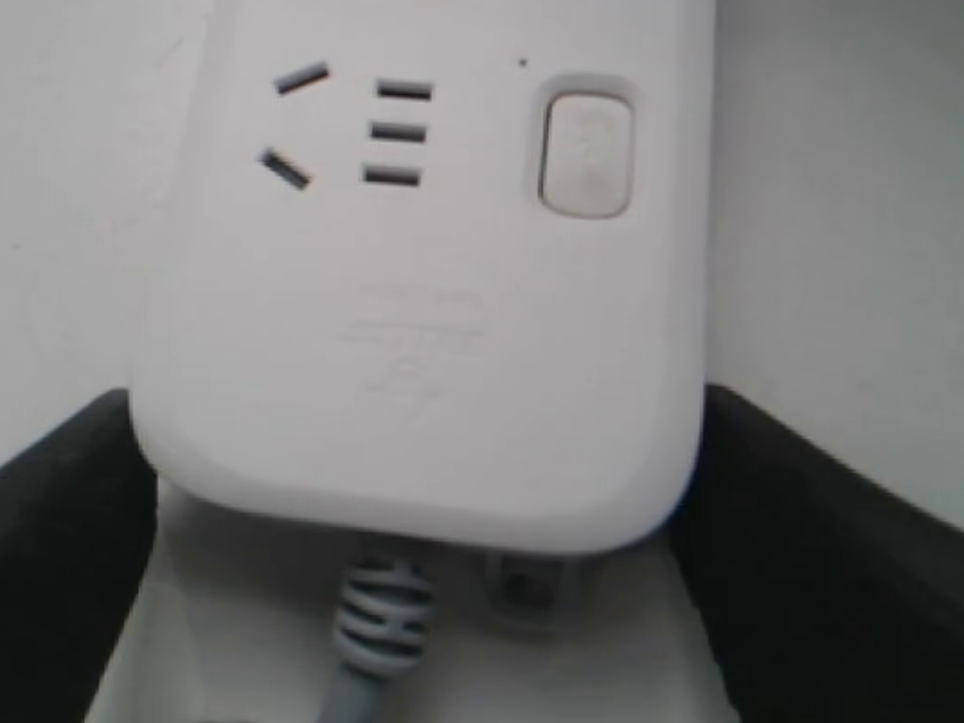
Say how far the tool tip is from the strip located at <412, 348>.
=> 3.1 cm
